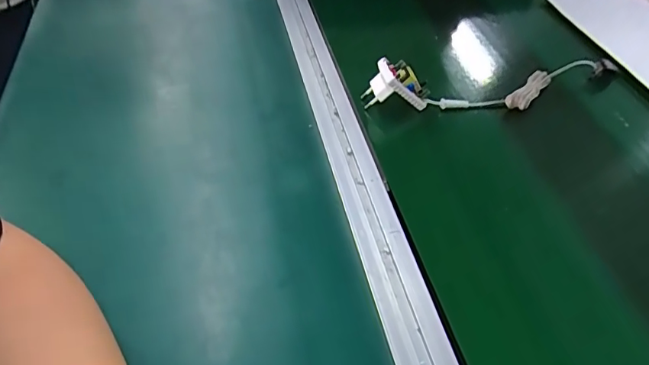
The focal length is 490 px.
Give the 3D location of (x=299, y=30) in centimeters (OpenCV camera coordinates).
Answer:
(-3.1, -19.1, 61.7)

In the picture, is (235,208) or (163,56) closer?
(235,208)

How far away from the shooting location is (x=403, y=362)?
0.31 m

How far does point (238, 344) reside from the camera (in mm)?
331

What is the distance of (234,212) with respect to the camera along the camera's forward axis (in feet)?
1.29

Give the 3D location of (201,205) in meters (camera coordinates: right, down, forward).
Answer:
(-0.101, 0.018, 0.402)

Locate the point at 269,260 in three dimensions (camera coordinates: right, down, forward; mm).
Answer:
(-41, 58, 369)

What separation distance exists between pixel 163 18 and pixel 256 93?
19.3cm

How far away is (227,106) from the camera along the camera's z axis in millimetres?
503

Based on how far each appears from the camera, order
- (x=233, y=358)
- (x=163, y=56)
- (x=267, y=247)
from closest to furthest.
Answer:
(x=233, y=358), (x=267, y=247), (x=163, y=56)

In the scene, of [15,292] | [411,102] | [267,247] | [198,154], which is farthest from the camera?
[411,102]

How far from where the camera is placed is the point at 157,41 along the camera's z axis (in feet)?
1.89

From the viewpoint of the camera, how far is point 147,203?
434mm

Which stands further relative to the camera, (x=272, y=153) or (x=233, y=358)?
(x=272, y=153)

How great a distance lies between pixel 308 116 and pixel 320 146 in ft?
0.16

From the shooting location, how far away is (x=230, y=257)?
1.201 ft

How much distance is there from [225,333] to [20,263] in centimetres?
13.0

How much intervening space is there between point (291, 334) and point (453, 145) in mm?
283

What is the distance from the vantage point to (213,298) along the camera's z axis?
34.3 cm

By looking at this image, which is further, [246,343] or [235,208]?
[235,208]

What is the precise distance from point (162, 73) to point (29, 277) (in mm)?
331

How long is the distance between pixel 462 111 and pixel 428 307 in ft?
0.84

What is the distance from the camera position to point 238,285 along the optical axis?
1.153ft
